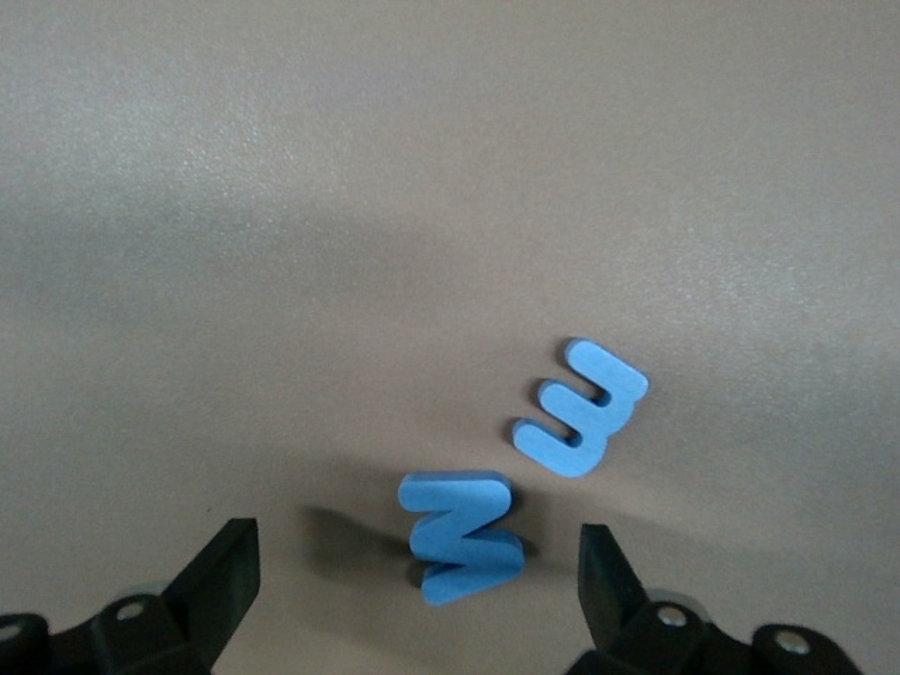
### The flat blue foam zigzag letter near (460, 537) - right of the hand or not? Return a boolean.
True

